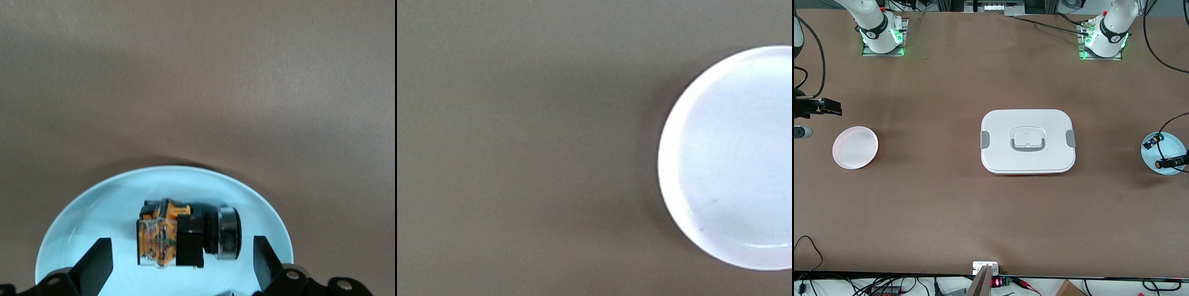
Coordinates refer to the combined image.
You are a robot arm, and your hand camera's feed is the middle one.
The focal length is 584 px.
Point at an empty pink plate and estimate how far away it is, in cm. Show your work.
Position in the image: (776, 155)
Edges: (774, 47), (774, 269)
Apparent span = 269 - 47 = 222 px
True span ≈ 18.3 cm
Depth = focal length * true span / apparent span = 584 * 18.3 / 222 = 48.1 cm
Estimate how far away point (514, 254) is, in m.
0.52
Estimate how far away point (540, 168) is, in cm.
48.8
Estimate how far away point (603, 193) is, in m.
0.49
